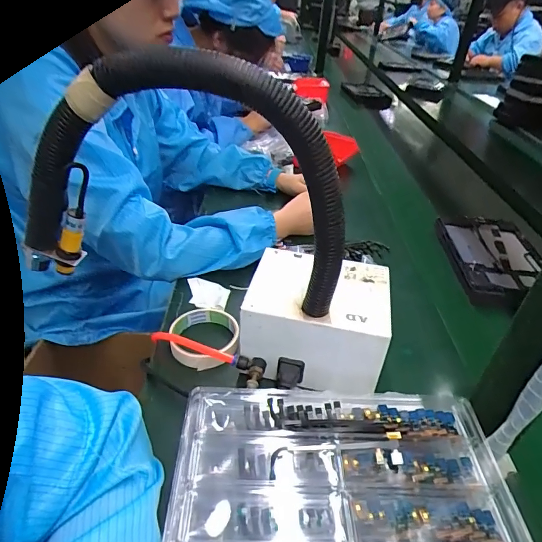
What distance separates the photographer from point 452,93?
2.132m

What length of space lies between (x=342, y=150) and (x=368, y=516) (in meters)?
0.920

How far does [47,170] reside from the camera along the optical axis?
34.6 centimetres

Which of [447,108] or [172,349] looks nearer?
[172,349]

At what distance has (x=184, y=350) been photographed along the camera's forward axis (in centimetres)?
47.3

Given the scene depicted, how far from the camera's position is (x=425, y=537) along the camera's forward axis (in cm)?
30.8

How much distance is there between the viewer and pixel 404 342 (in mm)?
534

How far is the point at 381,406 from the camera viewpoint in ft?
1.258

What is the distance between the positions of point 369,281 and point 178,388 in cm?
25.0

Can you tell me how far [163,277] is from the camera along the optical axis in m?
0.616

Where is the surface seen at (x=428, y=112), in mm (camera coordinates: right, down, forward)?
(857, -863, 2167)

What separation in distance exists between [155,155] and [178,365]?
20.56 inches

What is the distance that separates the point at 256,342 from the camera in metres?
0.436

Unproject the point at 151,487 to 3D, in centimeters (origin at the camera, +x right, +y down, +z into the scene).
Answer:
(-9.3, 16.8, 30.9)

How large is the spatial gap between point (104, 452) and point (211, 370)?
0.573ft

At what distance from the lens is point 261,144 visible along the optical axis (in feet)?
3.365

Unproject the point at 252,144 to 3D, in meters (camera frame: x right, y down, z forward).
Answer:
(-0.049, -0.329, 1.038)

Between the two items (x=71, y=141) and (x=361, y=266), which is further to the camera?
(x=361, y=266)

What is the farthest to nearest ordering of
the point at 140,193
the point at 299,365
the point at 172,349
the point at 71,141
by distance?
the point at 140,193 > the point at 172,349 > the point at 299,365 > the point at 71,141

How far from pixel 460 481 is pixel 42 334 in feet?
2.423

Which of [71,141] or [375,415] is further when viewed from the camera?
[375,415]

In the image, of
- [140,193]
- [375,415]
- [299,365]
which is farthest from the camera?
[140,193]

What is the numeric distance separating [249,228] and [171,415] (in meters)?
0.304
